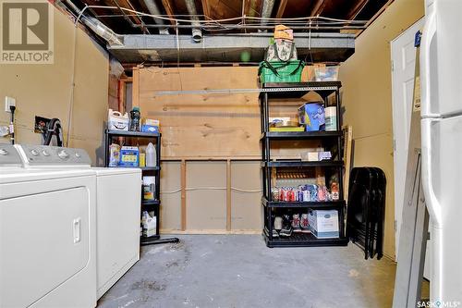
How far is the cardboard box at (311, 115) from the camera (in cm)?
246.1
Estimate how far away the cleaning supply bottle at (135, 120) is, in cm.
252.3
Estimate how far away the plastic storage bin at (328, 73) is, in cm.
260.4
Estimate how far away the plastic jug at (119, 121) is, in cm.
241.4
